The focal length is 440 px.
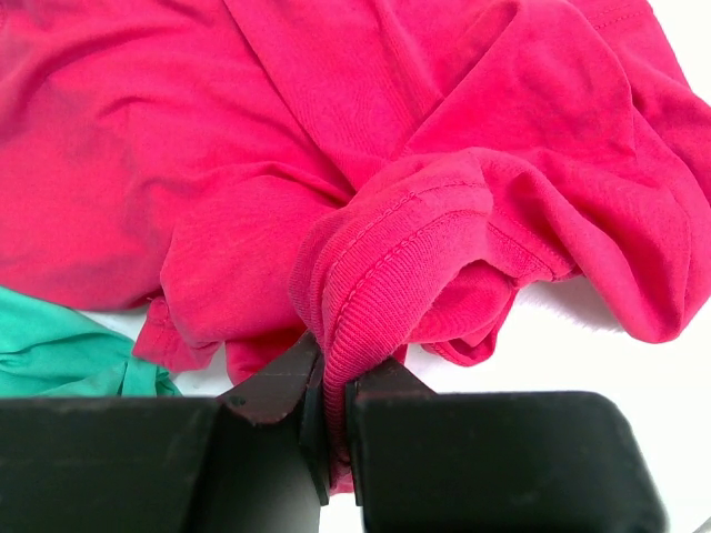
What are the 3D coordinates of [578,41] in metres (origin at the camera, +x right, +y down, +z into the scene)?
(0.108, -0.114, 0.211)

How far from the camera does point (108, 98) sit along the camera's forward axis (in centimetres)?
26.7

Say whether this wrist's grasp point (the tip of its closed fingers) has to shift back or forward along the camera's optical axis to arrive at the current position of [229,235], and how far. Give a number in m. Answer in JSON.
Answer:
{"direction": "forward", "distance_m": 0.062}

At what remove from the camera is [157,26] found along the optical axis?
0.890 ft

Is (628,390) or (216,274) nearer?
(216,274)

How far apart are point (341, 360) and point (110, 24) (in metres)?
0.291

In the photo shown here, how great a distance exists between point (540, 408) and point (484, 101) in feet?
0.736

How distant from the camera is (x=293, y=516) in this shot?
2.86 inches

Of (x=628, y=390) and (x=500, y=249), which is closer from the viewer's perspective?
(x=500, y=249)

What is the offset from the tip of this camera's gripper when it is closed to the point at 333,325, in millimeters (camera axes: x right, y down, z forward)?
(0, -4, -52)

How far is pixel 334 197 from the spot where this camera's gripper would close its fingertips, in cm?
11.6

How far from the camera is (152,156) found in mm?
255

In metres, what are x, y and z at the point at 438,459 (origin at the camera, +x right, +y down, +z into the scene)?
(0.006, 0.013, 0.031)

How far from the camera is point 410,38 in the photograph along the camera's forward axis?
0.247 m

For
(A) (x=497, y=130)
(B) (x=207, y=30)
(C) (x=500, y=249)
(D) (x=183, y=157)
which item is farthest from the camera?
(B) (x=207, y=30)

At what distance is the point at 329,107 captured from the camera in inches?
9.93

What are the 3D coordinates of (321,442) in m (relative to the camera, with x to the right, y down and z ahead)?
(-0.008, 0.037, 0.094)

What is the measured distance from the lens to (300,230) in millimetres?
216

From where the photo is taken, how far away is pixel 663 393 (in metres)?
0.238

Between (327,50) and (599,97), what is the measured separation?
150 millimetres

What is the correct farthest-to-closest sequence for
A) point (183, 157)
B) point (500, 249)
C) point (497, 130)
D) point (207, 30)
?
point (207, 30) > point (183, 157) > point (497, 130) > point (500, 249)

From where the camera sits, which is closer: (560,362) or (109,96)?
(560,362)

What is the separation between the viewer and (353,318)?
9.6cm

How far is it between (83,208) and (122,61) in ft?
0.312

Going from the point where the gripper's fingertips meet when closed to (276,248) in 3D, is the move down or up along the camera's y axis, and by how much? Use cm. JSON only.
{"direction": "up", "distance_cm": 2.8}

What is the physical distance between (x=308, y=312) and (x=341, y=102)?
0.173 m

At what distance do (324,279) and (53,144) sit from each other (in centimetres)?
26.7
